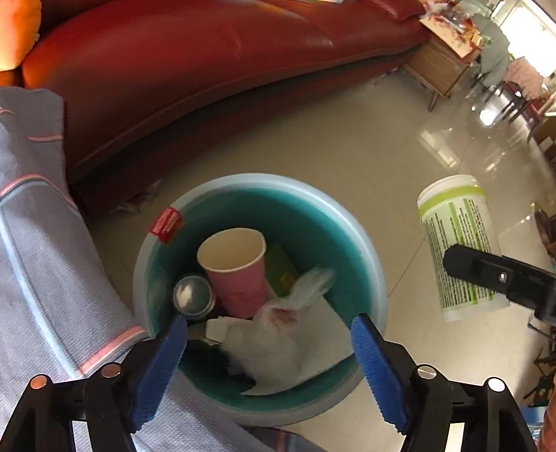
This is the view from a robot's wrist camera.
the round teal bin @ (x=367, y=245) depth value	26.1 centimeters
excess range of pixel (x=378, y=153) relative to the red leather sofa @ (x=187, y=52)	63.7 centimeters
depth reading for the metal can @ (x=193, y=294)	28.9 centimeters
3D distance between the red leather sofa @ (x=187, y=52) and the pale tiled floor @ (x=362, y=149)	78.8 centimeters
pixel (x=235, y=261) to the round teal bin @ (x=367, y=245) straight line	13.3 centimeters
